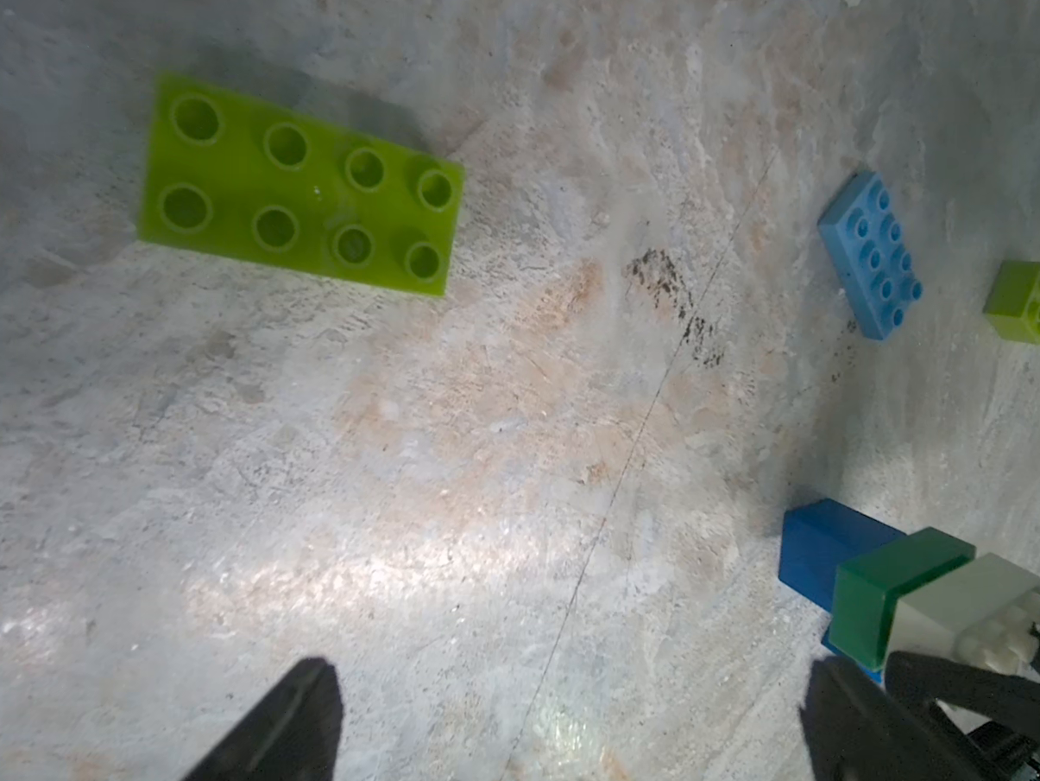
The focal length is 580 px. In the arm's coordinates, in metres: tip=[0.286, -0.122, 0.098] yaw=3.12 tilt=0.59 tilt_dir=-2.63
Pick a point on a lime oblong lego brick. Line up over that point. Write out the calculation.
Lime oblong lego brick: pixel (300, 187)
Spot straight below the gripper: (420, 478)
Gap right in the picture: about -0.029 m
Gap up in the picture: about 0.076 m
Picture right, in the arm's axes = (cos(yaw), sin(yaw)) = (cos(3.12), sin(3.12)) = (-1.000, 0.022)
Picture up, in the arm's axes = (-sin(yaw), cos(yaw)) = (-0.022, -1.000)
Move = gap right * picture right + gap up * picture up = -0.029 * (-1.000, 0.022) + 0.076 * (-0.022, -1.000) = (0.027, -0.077) m
New position = tip + move = (0.286, -0.122) + (0.027, -0.077) = (0.313, -0.199) m
Length of the move = sqrt(0.027^2 + (-0.077)^2) = 0.082 m
Already lined up (within 0.02 m)? 0.082 >= 0.02, so no
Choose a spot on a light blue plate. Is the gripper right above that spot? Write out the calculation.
Light blue plate: pixel (870, 254)
Spot straight below the gripper: (420, 478)
Gap right in the picture: about 0.185 m
Gap up in the picture: about 0.058 m
Picture right, in the arm's axes = (cos(yaw), sin(yaw)) = (cos(3.12), sin(3.12)) = (-1.000, 0.022)
Picture up, in the arm's axes = (-sin(yaw), cos(yaw)) = (-0.022, -1.000)
Move = gap right * picture right + gap up * picture up = 0.185 * (-1.000, 0.022) + 0.058 * (-0.022, -1.000) = (-0.186, -0.054) m
New position = tip + move = (0.286, -0.122) + (-0.186, -0.054) = (0.100, -0.176) m
Length of the move = sqrt((-0.186)^2 + (-0.054)^2) = 0.194 m
Lined up (within 0.02 m)? 0.194 >= 0.02, so no
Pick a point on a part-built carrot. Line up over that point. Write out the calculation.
Part-built carrot: pixel (911, 600)
Spot straight below the gripper: (420, 478)
Gap right in the picture: about 0.152 m
Gap up in the picture: about -0.052 m
Picture right, in the arm's axes = (cos(yaw), sin(yaw)) = (cos(3.12), sin(3.12)) = (-1.000, 0.022)
Picture up, in the arm's axes = (-sin(yaw), cos(yaw)) = (-0.022, -1.000)
Move = gap right * picture right + gap up * picture up = 0.152 * (-1.000, 0.022) + (-0.052) * (-0.022, -1.000) = (-0.151, 0.055) m
New position = tip + move = (0.286, -0.122) + (-0.151, 0.055) = (0.135, -0.067) m
Length of the move = sqrt((-0.151)^2 + 0.055^2) = 0.161 m
Already lined up (within 0.02 m)? 0.161 >= 0.02, so no
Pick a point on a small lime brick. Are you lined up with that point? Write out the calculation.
Small lime brick: pixel (1024, 291)
Spot straight below the gripper: (420, 478)
Gap right in the picture: about 0.319 m
Gap up in the picture: about 0.038 m
Picture right, in the arm's axes = (cos(yaw), sin(yaw)) = (cos(3.12), sin(3.12)) = (-1.000, 0.022)
Picture up, in the arm's axes = (-sin(yaw), cos(yaw)) = (-0.022, -1.000)
Move = gap right * picture right + gap up * picture up = 0.319 * (-1.000, 0.022) + 0.038 * (-0.022, -1.000) = (-0.320, -0.031) m
New position = tip + move = (0.286, -0.122) + (-0.320, -0.031) = (-0.034, -0.153) m
Length of the move = sqrt((-0.320)^2 + (-0.031)^2) = 0.321 m
Lined up (within 0.02 m)? 0.321 >= 0.02, so no
